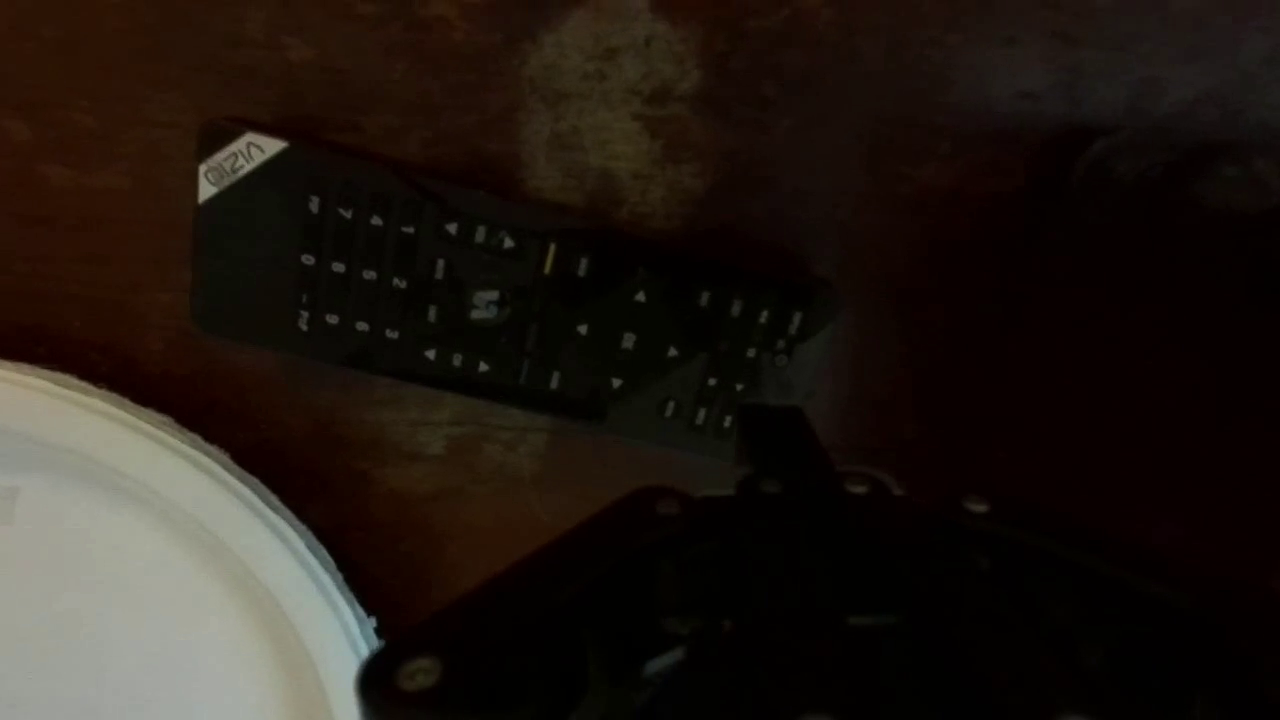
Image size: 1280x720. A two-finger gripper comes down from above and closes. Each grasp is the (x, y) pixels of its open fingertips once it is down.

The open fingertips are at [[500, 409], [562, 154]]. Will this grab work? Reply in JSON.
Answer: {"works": true}

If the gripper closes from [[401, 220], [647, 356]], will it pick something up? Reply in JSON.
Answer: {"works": false, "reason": "too_narrow"}

